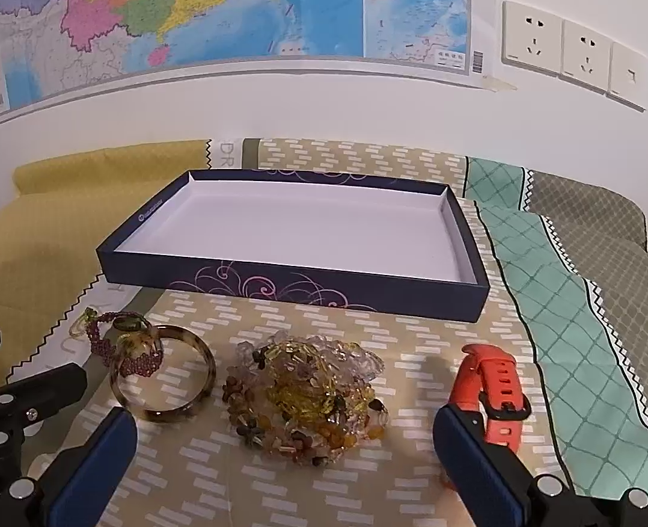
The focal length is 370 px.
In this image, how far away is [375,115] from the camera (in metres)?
0.451

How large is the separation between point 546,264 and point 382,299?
0.591 ft

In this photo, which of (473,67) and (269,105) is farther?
(269,105)

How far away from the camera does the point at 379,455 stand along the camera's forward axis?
162 mm

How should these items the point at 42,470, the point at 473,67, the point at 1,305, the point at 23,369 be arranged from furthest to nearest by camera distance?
the point at 473,67 → the point at 1,305 → the point at 23,369 → the point at 42,470

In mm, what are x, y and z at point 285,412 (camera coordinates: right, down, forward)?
(-18, 74, 173)

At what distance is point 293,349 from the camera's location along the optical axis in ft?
0.635

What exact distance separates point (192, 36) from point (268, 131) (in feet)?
0.581

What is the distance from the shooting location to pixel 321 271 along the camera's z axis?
9.51 inches

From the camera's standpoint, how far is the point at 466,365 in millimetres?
169

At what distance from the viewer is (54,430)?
0.499 feet

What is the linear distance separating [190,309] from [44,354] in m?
0.117

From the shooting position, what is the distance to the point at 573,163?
0.432 m

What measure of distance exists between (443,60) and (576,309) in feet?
1.079

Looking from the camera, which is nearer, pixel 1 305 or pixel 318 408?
pixel 318 408

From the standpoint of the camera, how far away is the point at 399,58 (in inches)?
16.05

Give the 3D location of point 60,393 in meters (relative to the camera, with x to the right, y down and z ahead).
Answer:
(-0.109, 0.052, 0.117)

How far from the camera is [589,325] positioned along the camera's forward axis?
0.782 ft

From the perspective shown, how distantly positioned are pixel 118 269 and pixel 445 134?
413 mm

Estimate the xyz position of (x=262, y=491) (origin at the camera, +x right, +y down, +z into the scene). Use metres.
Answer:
(-0.026, 0.103, 0.143)

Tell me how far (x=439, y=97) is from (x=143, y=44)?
1.341 feet

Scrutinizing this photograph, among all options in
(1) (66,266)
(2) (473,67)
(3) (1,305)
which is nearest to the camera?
(3) (1,305)

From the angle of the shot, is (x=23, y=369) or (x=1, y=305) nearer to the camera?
(x=23, y=369)
